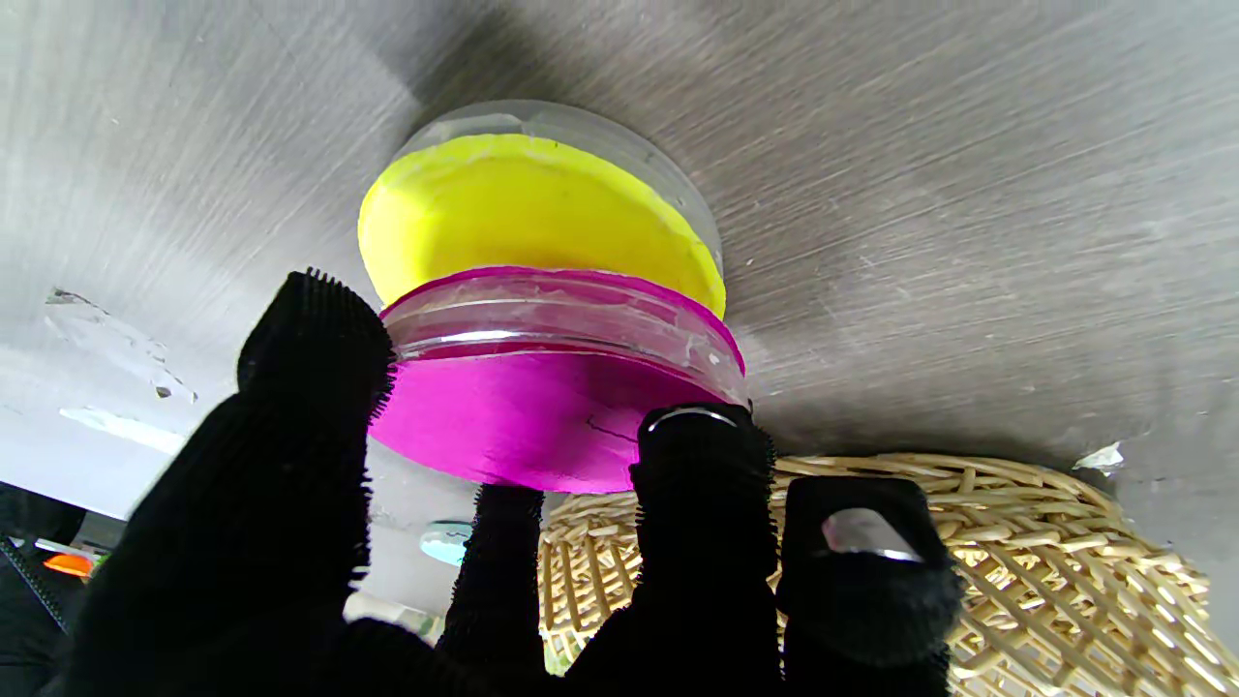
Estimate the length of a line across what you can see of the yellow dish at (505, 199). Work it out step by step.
Physical span ≈ 7.7 cm
Opposite edges: (360, 215), (690, 228)
Span in pixels = √((690 - 360)² + (228 - 215)²) = 330 px
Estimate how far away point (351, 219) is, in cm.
14.8
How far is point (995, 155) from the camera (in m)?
0.10
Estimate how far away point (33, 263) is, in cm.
20.2
